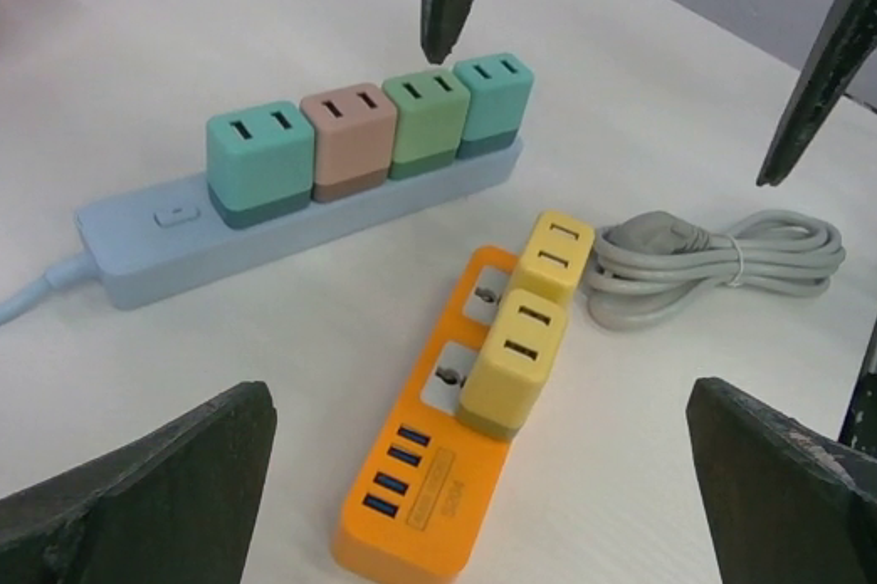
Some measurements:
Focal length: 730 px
Q1. I need the width of the plug at (262,135). [mm] Digits only.
A1. 46

Q2. In this picture, how far from the camera is the plug at (262,135) in mm? Digits only.
A2. 297

Q3. Please report the distance between the lens and the socket at (160,242). [mm] Digits only.
A3. 308

